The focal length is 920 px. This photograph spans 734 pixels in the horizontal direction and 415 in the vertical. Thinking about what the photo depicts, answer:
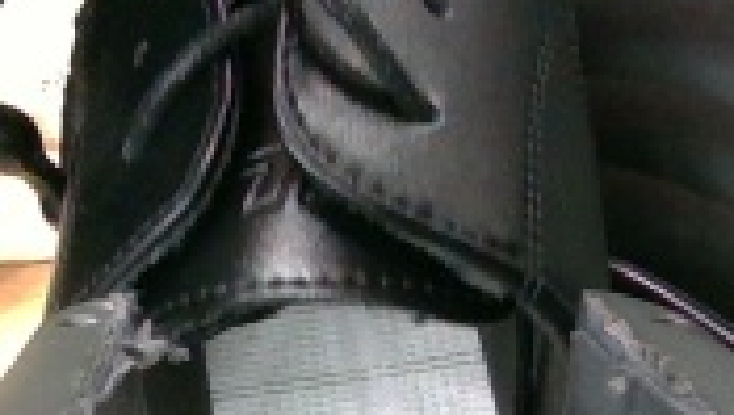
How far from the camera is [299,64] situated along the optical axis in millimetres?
101

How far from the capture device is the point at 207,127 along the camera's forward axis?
101 mm

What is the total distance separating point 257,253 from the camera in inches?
3.75

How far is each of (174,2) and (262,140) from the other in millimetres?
30

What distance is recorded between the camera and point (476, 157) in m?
0.106

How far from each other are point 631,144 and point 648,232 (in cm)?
2.1

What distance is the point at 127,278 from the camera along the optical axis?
101 mm

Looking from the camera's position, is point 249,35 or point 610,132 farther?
point 610,132

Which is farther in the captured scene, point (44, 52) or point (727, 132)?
point (44, 52)

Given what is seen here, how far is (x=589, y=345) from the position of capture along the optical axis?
0.304ft

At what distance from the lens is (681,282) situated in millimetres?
194

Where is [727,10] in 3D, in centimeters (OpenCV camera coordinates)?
(7.4, -4.0, 20.3)

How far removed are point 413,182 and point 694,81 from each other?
12.6 centimetres

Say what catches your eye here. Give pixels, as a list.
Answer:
- black lace-up shoe (341, 232)

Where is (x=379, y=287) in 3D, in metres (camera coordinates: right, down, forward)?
(0.001, 0.009, 0.097)

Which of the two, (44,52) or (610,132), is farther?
(44,52)

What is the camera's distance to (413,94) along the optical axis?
0.103 metres

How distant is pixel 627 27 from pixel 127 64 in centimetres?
12.8
